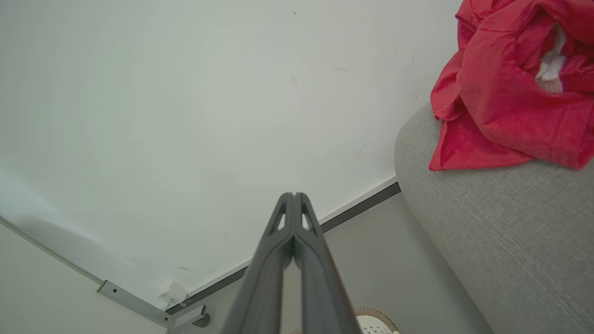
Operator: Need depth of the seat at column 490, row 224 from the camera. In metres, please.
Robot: 0.209 metres
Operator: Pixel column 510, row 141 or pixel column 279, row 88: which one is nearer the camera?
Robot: Pixel column 510, row 141
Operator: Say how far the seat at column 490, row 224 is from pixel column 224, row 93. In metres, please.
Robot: 0.592 metres
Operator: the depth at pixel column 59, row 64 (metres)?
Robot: 0.557 metres
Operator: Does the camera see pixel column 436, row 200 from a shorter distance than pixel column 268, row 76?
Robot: Yes
